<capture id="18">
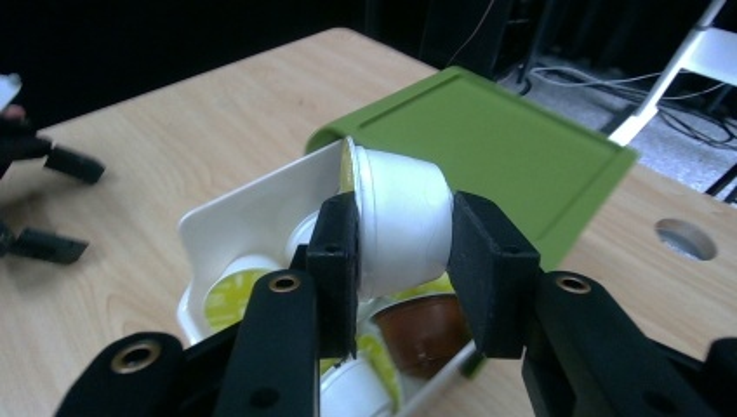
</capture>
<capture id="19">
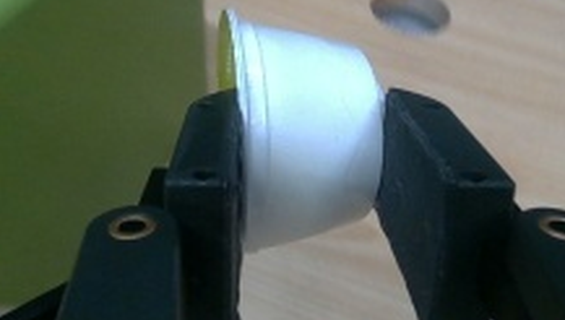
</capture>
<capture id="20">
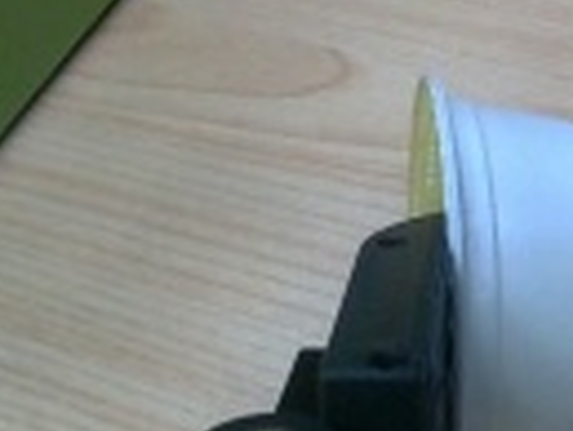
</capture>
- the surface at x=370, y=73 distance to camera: 7 inches
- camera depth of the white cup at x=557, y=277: 4 inches
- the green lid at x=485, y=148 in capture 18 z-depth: 9 inches
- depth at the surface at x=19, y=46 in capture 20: 7 inches
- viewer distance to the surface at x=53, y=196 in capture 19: 7 inches
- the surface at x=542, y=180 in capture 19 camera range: 11 inches
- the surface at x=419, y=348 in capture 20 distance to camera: 3 inches
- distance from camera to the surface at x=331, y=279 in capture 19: 9 inches
